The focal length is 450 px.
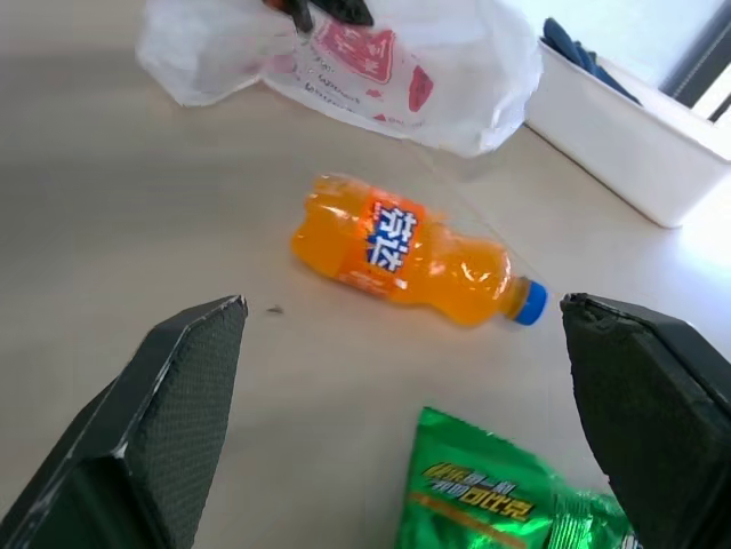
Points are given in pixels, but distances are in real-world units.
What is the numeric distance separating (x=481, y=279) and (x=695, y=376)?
198 mm

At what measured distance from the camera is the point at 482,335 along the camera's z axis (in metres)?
0.28

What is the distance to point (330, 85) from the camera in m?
0.43

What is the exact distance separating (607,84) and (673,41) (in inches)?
16.37

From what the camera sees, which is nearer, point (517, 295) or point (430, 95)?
point (517, 295)

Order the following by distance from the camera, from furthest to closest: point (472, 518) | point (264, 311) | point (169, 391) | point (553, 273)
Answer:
point (553, 273), point (264, 311), point (472, 518), point (169, 391)

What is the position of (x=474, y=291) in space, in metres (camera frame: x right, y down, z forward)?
(0.066, 0.010, 0.260)

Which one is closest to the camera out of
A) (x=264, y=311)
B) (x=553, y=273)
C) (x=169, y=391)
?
(x=169, y=391)

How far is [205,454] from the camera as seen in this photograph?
0.255ft

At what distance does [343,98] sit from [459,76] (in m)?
0.11

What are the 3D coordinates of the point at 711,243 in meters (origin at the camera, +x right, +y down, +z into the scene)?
(0.379, -0.032, 0.483)

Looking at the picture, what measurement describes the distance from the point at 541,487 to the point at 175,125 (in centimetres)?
32.6

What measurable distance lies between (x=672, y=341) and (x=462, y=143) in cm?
38.6

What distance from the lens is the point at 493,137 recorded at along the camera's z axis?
0.42 metres

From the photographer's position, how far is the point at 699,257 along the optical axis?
0.45m

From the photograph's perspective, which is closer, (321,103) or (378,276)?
(378,276)

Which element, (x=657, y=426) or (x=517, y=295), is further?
(x=517, y=295)

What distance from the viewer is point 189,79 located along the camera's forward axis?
1.221 feet

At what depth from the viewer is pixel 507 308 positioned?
0.27 meters

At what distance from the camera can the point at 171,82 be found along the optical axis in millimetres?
361

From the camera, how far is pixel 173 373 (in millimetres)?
67

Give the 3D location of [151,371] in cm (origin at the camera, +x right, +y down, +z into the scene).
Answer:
(-3.1, 1.4, 6.5)

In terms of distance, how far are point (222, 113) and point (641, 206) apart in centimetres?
44.1
